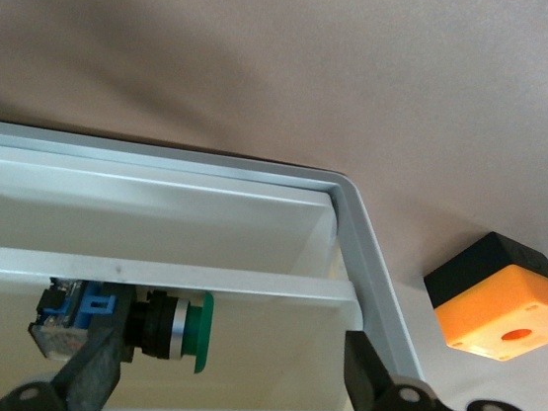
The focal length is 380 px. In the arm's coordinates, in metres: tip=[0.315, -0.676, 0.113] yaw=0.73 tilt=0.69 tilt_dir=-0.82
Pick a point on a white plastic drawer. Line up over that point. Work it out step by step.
White plastic drawer: at (233, 282)
Spot straight below the gripper: (231, 351)
Gap right in the picture ≈ 0.001 m
Gap up in the picture ≈ 0.002 m
Picture right, in the arm's axes = (cos(yaw), sin(yaw)) = (cos(0.73), sin(0.73)) = (0.745, 0.667)
Picture up, in the arm's axes = (-sin(yaw), cos(yaw)) = (-0.667, 0.745)
Move = gap right × picture right + gap up × picture up = 0.001 × (0.745, 0.667) + 0.002 × (-0.667, 0.745) = (-0.001, 0.002) m
Goal = tip + move = (0.315, -0.676) + (-0.001, 0.002) = (0.314, -0.674) m
Distance to move = √((-0.001)² + 0.002²) = 0.002 m
Lined up to begin with (within 0.02 m)? 0.002 < 0.02, so yes
